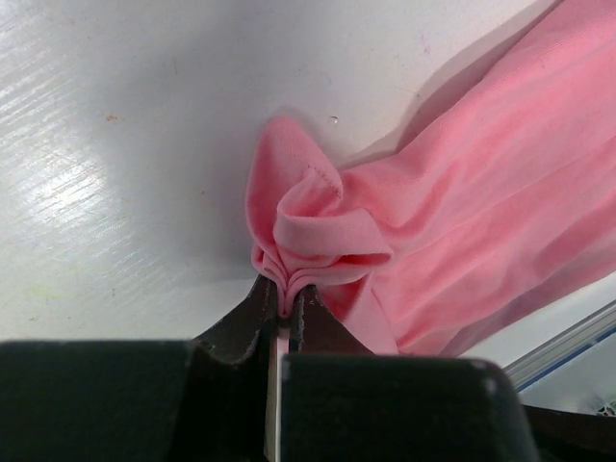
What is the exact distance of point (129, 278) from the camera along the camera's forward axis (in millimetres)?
130

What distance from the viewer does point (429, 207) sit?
0.150 metres

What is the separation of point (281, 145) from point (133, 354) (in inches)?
3.63

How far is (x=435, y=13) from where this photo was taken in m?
0.111

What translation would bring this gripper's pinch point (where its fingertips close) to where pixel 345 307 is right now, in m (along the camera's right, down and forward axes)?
(0.022, 0.014, 0.010)

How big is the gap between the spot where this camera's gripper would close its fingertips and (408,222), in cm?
5.2

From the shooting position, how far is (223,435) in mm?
51

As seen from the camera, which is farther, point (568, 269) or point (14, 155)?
point (568, 269)

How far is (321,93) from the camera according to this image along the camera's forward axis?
113 mm

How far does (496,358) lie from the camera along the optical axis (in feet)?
1.043

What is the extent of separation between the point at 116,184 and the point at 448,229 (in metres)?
0.137

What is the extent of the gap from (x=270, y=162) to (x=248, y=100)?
0.068 ft

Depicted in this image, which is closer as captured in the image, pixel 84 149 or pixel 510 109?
pixel 84 149

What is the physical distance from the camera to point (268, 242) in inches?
5.13

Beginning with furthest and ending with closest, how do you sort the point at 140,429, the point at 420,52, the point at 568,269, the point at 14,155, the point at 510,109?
1. the point at 568,269
2. the point at 510,109
3. the point at 420,52
4. the point at 14,155
5. the point at 140,429

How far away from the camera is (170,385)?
0.106 ft

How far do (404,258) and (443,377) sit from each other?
5.71 inches

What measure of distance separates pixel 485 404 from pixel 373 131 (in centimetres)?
11.0

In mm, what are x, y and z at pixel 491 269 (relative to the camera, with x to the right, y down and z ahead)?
(101, 20, 206)

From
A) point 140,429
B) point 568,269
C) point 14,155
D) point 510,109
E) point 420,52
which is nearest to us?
point 140,429

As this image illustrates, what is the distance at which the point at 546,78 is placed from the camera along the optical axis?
0.436 ft

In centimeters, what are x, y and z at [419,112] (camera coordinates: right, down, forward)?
(3.9, -4.2, 13.1)

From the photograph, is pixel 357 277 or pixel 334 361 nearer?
pixel 334 361

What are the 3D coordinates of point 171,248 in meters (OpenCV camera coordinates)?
(-0.046, 0.005, 0.129)

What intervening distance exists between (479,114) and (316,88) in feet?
0.204

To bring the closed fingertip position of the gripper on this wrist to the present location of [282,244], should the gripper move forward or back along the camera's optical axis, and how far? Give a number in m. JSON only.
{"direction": "back", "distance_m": 0.022}

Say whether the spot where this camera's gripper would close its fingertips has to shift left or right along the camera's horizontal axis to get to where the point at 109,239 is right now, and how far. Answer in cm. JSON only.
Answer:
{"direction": "left", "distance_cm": 5.6}
